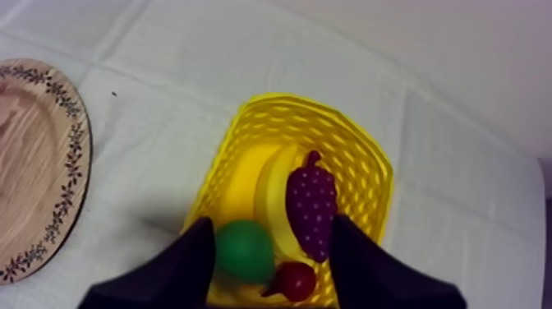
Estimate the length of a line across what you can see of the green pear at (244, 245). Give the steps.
True span ≈ 6.4 cm
Edge pixels: (244, 219), (244, 283)
Span in the image = 283 - 219 = 64 px
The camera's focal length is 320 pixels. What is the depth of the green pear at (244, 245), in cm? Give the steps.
Depth = focal length · true span / span in the image = 320 · 6.4 / 64 = 32.0 cm
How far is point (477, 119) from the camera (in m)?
0.537
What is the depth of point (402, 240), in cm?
41.8
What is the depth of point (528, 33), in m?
0.371
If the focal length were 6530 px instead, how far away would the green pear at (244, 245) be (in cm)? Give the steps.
Depth = focal length · true span / span in the image = 6530 · 6.4 / 64 = 653.0 cm
